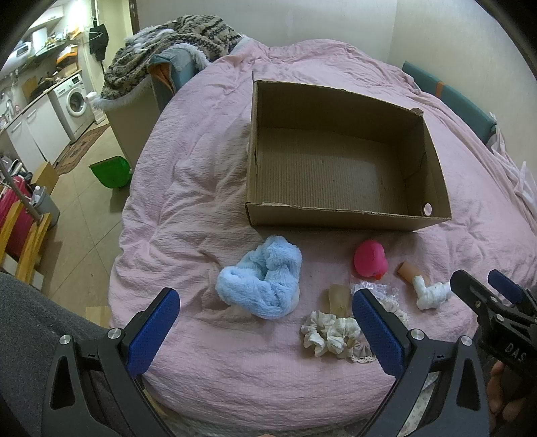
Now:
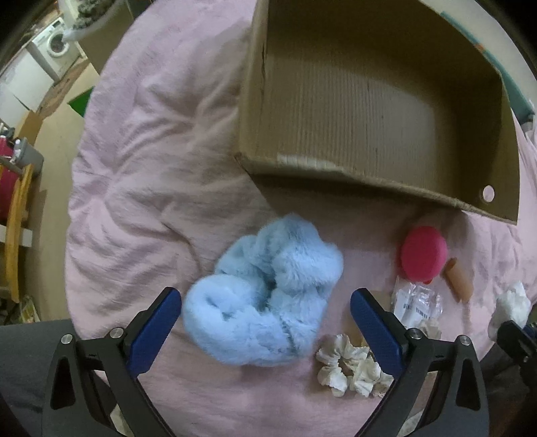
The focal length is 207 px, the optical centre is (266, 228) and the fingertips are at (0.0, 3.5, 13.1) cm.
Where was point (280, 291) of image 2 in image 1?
[269, 271]
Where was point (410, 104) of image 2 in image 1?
[354, 165]
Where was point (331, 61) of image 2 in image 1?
[298, 150]
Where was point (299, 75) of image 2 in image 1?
[278, 161]
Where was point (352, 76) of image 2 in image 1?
[312, 158]
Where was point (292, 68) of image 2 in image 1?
[273, 158]
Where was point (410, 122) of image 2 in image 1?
[355, 178]
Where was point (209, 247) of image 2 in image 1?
[229, 261]
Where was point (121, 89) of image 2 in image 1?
[162, 166]
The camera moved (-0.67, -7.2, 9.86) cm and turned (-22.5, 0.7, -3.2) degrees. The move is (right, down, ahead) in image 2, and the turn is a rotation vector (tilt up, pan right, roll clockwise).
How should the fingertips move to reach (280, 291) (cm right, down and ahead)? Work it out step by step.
In image 1: (269, 271)
Lens distortion: small
Without the rotation = (269, 271) rotated by (22.5, -0.7, 3.2) degrees = (266, 189)
Parallax in y = 189 - 291 = -102 px
Pixels from centre = 189 - 228 = -39 px
Depth = (focal length * move down - pixels from centre * move ahead) / parallax = (207 * (-7.2) - (-39) * 9.86) / (-102) = (-1490.4 - (-384.54)) / (-102) = -1105.86 / (-102) = 10.8 cm
Right of the camera = (x - centre x) * depth / focal length = (280 - 266) * 10.8 / 207 = 0.7 cm
Down from the camera = (y - centre y) * depth / focal length = (291 - 228) * 10.8 / 207 = 3.3 cm
Offset = (right, down, depth) - fingertips = (0.7, 3.3, 10.8) - (0.0, 3.5, 13.1) = (0.7, -0.2, -2.3) cm
Between the fingers? yes
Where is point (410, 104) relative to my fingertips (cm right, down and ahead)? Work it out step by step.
In image 1: (354, 165)
Lens distortion: too large to triangulate
Depth by eye ~ 16.0 cm
Right of the camera ~ 16.4 cm
Down from the camera ~ -14.1 cm
Offset = (right, down, depth) - fingertips = (16.4, -14.1, 16.0) - (0.0, 3.5, 13.1) = (16.4, -17.6, 2.9) cm
Between the fingers? no
